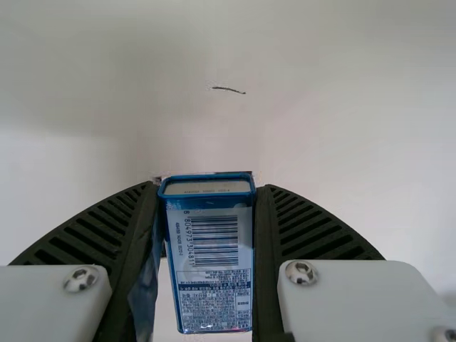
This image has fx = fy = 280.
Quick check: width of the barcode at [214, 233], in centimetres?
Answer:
Close to 1.9 cm.
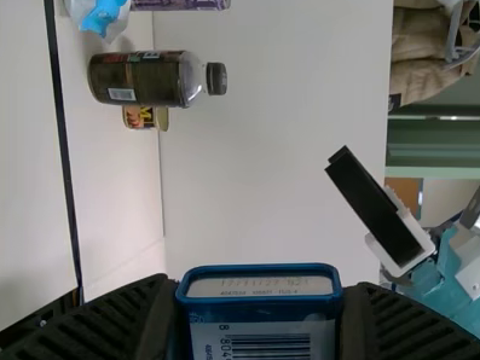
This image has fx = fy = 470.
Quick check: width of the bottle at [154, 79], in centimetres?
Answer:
Close to 6.4 cm.
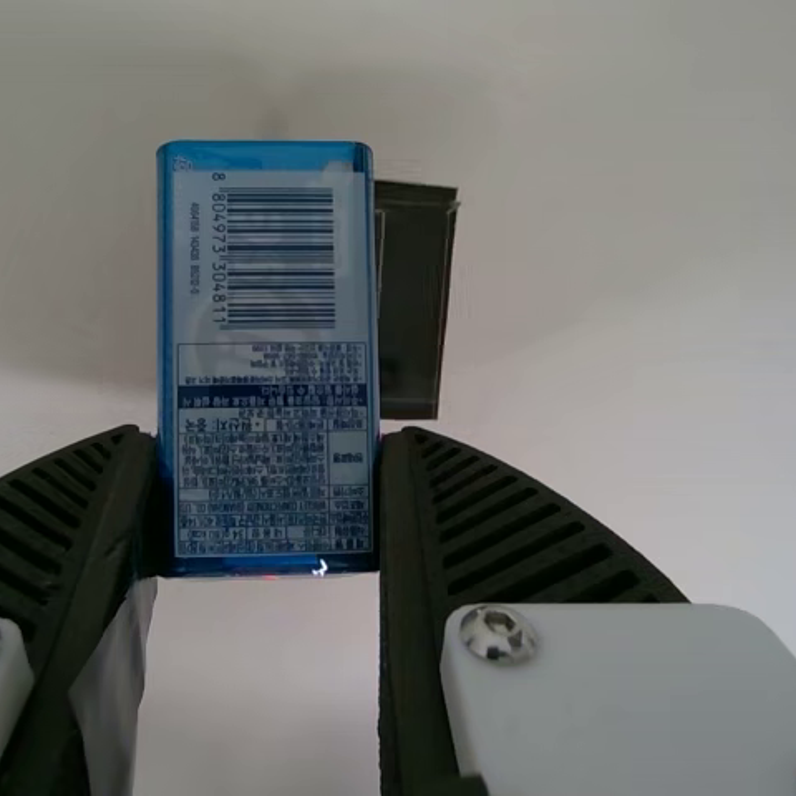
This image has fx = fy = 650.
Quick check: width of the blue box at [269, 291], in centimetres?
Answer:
Close to 3.9 cm.
